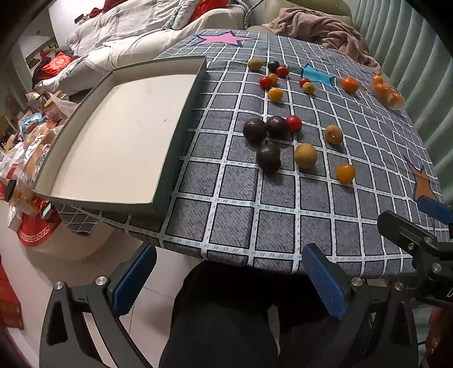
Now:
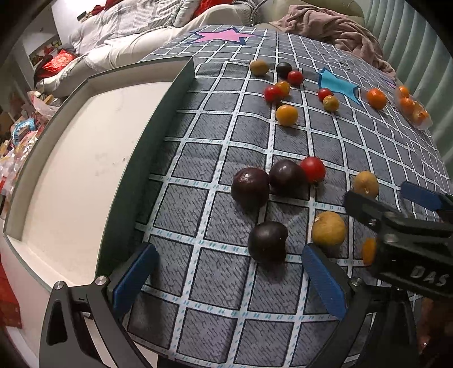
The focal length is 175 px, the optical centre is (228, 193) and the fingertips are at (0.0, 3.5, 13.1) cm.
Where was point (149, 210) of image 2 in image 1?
[186, 148]
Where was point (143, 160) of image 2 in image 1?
[184, 119]
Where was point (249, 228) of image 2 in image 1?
[255, 153]
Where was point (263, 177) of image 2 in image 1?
[262, 124]
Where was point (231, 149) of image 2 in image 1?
[240, 113]
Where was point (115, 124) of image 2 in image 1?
[149, 101]
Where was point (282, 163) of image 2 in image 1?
[273, 117]
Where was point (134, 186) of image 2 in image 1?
[180, 134]
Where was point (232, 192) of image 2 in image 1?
[243, 133]
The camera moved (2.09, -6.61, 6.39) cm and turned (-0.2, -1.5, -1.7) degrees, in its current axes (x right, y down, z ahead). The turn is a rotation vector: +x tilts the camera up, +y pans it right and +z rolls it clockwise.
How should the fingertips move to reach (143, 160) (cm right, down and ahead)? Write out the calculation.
Same point in image 1: (184, 119)
Lens distortion: noticeable, but triangulation still works here
With the camera's turn undone = (184, 119) rotated by (0.2, 1.5, 1.7) degrees = (191, 118)
Disparity in x = 191 - 143 = 48 px
Pixels from centre = 191 - 228 = -37 px
Depth = (focal length * move right - pixels from centre * move ahead) / disparity = (175 * 2.09 - (-37) * 6.39) / 48 = (365.75 - (-236.43)) / 48 = 602.18 / 48 = 12.5 cm
Right of the camera ≈ -6.7 cm
Down from the camera ≈ -2.6 cm
From the fingertips = (right, down, depth) - fingertips = (-6.7, -2.6, 12.5) - (0.0, 3.5, 13.1) = (-6.7, -6.1, -0.6) cm
If I closed now, would that point be between the fingertips? no
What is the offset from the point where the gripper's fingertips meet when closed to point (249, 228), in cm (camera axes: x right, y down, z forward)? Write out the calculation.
Same point in image 1: (255, 153)
Lens distortion: small
With the camera's turn undone = (255, 153) rotated by (0.2, 1.5, 1.7) degrees = (261, 153)
Disparity in y = 153 - 228 = -75 px
Pixels from centre = 153 - 193 = -40 px
Depth = (focal length * move down - pixels from centre * move ahead) / disparity = (175 * (-6.61) - (-40) * 6.39) / (-75) = (-1156.75 - (-255.6)) / (-75) = -901.15 / (-75) = 12.0 cm
Right of the camera = (x - centre x) * depth / focal length = (249 - 228) * 12.0 / 175 = 1.4 cm
Down from the camera = (y - centre y) * depth / focal length = (228 - 193) * 12.0 / 175 = 2.4 cm
From the fingertips = (right, down, depth) - fingertips = (1.4, 2.4, 12.0) - (0.0, 3.5, 13.1) = (1.4, -1.1, -1.1) cm
If I closed now, would that point be between the fingertips? maybe
